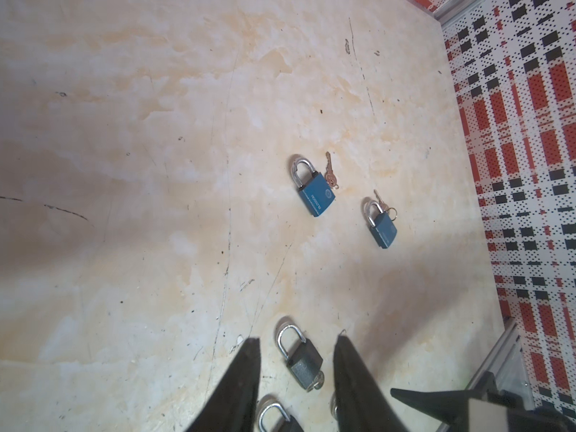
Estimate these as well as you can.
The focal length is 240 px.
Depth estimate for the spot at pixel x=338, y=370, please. Depth: 0.085 m.
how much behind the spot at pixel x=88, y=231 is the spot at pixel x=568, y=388 About 0.356 m.
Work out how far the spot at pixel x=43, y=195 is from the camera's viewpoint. 0.163 m.
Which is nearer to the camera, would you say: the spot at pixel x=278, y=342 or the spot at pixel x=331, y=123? The closer one is the spot at pixel x=278, y=342.
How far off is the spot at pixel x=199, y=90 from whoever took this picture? About 0.228 m from the camera.
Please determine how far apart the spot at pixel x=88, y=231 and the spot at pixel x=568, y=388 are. Just about 0.926 m.
